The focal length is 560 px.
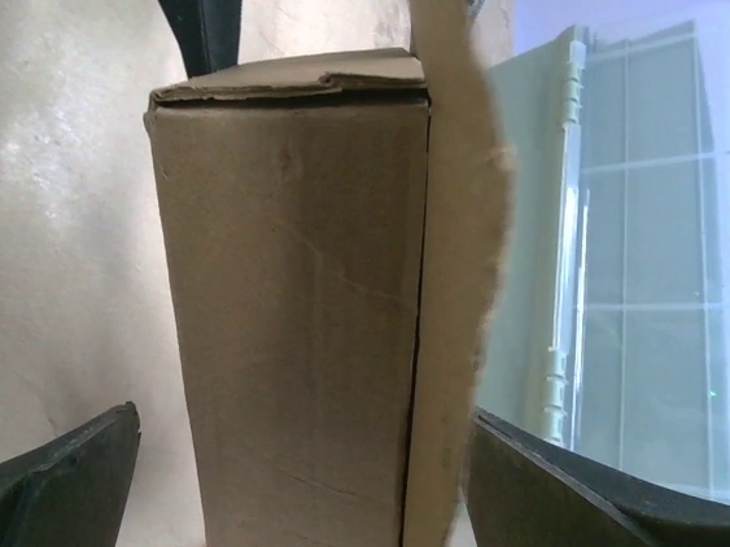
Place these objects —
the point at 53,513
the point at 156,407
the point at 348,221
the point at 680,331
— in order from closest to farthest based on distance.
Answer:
the point at 53,513, the point at 348,221, the point at 156,407, the point at 680,331

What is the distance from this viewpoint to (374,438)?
0.421 ft

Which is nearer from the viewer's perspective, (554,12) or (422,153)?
(422,153)

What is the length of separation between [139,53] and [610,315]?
322mm

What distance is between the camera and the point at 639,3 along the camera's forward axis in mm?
691

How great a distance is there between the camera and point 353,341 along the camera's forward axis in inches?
4.75

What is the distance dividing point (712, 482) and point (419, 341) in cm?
28.9

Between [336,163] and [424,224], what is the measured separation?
0.020 m

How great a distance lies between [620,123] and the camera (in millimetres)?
446

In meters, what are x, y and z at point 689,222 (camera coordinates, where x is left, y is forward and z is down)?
(-0.210, 0.392, -0.033)

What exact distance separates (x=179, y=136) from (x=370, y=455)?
8.2cm

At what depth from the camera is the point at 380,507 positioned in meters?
0.135

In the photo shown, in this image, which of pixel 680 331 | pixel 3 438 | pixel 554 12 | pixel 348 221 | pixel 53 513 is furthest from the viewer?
pixel 554 12

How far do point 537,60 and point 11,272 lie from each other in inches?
17.88

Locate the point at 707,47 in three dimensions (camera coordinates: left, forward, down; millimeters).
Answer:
(-250, 448, -167)

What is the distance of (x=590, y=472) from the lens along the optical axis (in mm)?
95

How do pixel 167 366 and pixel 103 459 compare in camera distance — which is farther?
pixel 167 366

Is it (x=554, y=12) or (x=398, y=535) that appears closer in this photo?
(x=398, y=535)

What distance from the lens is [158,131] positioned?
111 millimetres

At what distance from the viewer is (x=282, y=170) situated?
110mm

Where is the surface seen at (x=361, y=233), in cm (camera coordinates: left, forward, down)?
(0.1, 11.2, -0.8)

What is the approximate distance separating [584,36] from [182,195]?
0.475m

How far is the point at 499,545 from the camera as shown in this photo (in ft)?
0.372
